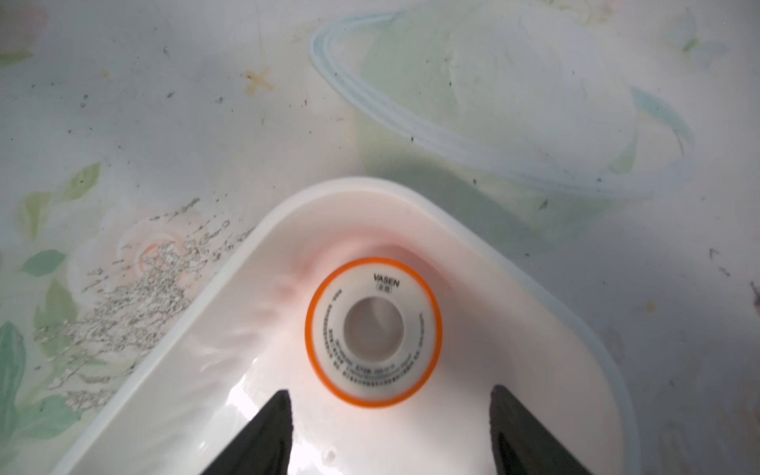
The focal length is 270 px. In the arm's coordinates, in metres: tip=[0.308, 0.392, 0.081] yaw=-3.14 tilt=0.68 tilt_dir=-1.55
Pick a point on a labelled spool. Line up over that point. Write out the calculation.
Labelled spool: at (346, 332)
Going straight down, the gripper lands at: (386, 373)
Error right in the picture: about -0.021 m
Error up in the picture: about 0.018 m
Picture right, in the arm's axes = (cos(yaw), sin(yaw)) = (cos(-3.14), sin(-3.14)) = (-1.000, -0.002)
Picture up, in the arm's axes = (-sin(yaw), cos(yaw)) = (0.002, -1.000)
Move = error right * picture right + error up * picture up = -0.021 * (-1.000, -0.002) + 0.018 * (0.002, -1.000) = (0.021, -0.018) m
New position = tip + move = (0.308, 0.392) + (0.021, -0.018) = (0.329, 0.374) m
Length of the move = sqrt(0.021^2 + (-0.018)^2) = 0.028 m
Lined up before moving (within 0.02 m)? 0.028 >= 0.02, so no
